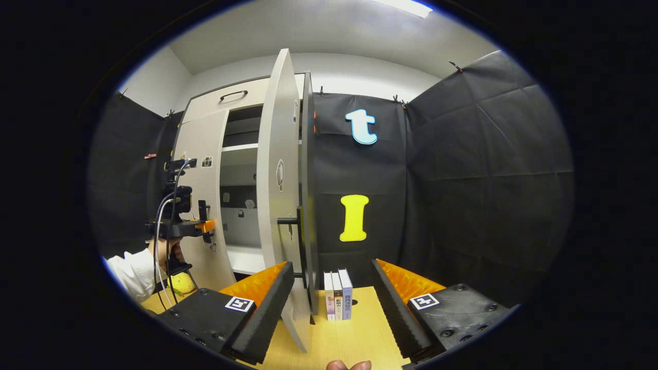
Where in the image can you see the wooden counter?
[354, 334]

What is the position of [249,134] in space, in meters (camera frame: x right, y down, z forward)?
(-0.184, -0.142, 0.326)

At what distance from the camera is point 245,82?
0.200 m

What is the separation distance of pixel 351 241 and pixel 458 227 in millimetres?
289

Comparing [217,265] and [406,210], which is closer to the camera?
[217,265]

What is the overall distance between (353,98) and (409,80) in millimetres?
379

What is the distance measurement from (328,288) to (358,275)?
9.96 inches

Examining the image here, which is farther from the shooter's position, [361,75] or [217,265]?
[361,75]

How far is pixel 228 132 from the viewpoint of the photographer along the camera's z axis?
0.976ft

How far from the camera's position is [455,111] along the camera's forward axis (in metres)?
0.250

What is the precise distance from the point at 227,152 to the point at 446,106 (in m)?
0.474

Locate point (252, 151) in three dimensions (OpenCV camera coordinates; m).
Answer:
(-0.122, -0.066, 0.232)

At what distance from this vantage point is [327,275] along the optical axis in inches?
11.17

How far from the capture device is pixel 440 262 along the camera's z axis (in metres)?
0.298

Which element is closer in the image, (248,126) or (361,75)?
(248,126)

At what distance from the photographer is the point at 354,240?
1.447ft

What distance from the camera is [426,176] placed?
0.381 m

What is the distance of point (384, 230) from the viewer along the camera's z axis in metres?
0.452
